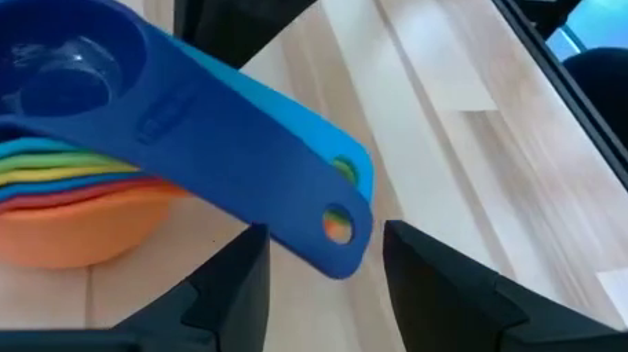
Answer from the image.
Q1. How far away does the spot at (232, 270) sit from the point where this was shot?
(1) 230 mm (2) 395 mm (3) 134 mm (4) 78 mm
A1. (4)

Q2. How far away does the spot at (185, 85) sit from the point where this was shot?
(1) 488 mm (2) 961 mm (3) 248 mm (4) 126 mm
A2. (4)

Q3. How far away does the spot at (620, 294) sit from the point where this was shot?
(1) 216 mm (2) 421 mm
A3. (1)

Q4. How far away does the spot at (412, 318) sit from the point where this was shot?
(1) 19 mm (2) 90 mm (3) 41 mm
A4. (2)

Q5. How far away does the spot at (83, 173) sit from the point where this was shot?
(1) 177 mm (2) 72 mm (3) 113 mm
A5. (3)

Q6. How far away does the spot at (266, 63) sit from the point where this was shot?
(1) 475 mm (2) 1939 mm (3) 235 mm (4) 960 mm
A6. (3)

